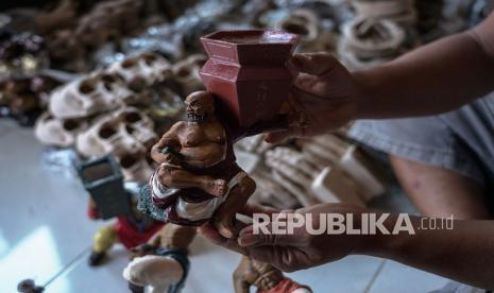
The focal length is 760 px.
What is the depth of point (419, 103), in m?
1.16
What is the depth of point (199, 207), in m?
0.83
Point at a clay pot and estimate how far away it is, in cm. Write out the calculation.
Pixel: (249, 72)
Opposite edges: (245, 126), (251, 30)
Span in pixels = sqrt((251 - 245)^2 + (126 - 30)^2) = 96 px
Actual span ≈ 10.5 cm
Distance from the camera = focal length * actual span / span in pixels = 760 * 10.5 / 96 = 83.1 cm
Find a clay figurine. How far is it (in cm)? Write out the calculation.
Pixel: (218, 127)
Opposite edges: (175, 221), (271, 32)
Span in pixels = sqrt((271 - 175)^2 + (221 - 32)^2) = 212 px
Actual span ≈ 23.0 cm
Distance from the camera = focal length * actual span / span in pixels = 760 * 23.0 / 212 = 82.5 cm
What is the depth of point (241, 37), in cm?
84.7
